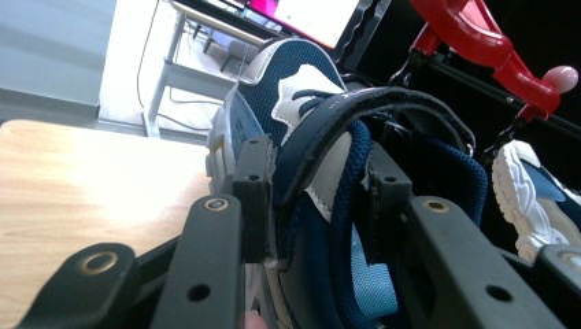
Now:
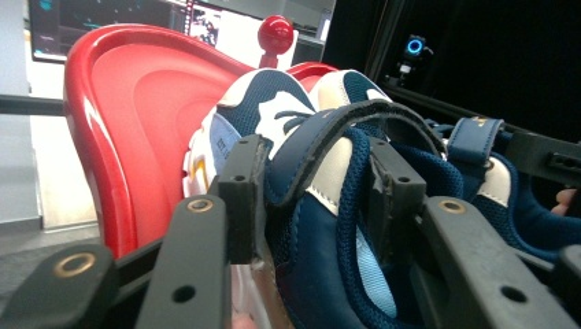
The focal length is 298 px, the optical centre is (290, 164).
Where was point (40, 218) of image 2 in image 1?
[97, 107]
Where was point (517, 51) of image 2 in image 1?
[566, 45]
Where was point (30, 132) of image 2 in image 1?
[111, 24]
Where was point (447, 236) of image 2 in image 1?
on the gripper
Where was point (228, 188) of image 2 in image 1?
on the gripper
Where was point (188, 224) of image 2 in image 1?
on the gripper
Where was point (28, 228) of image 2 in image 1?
[86, 112]
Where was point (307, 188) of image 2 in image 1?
moved
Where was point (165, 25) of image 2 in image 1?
out of view
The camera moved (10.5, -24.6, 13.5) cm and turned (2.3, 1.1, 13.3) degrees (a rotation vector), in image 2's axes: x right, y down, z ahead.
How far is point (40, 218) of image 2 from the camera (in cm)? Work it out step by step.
In image 1: (97, 107)
Lens distortion: small
Without the rotation = (97, 107) rotated by (-2.3, -1.1, -13.3) degrees = (83, 165)
Parallax in y = 165 - 218 = -53 px
Pixels from centre = 165 - 164 = 1 px
Depth = (focal length · move down - pixels from centre · move ahead) / parallax = (298 · (-24.6) - 1 · 13.5) / (-53) = (-7330.8 - 13.5) / (-53) = -7344.3 / (-53) = 138.6 cm
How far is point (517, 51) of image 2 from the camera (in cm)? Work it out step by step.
In image 1: (566, 45)
Lens distortion: small
Without the rotation = (566, 45) rotated by (-2.3, -1.1, -13.3) degrees = (519, 3)
Parallax in y = 3 - 51 = -48 px
Pixels from centre = 3 - 164 = -161 px
Depth = (focal length · move down - pixels from centre · move ahead) / parallax = (298 · (-24.6) - (-161) · 13.5) / (-48) = (-7330.8 - (-2173.5)) / (-48) = -5157.3 / (-48) = 107.4 cm
